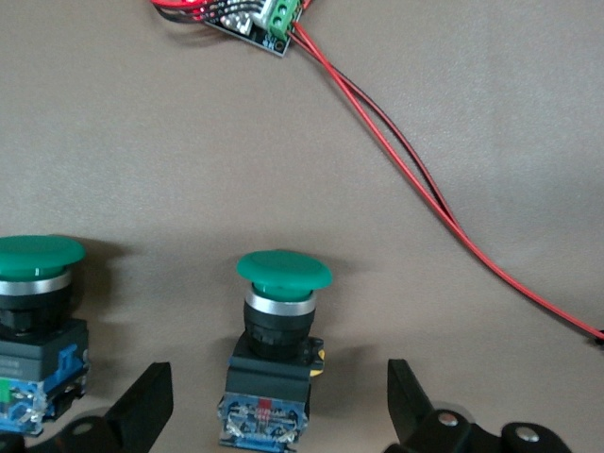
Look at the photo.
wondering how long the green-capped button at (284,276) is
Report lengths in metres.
0.035 metres
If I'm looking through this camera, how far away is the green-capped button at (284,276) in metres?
0.142 metres
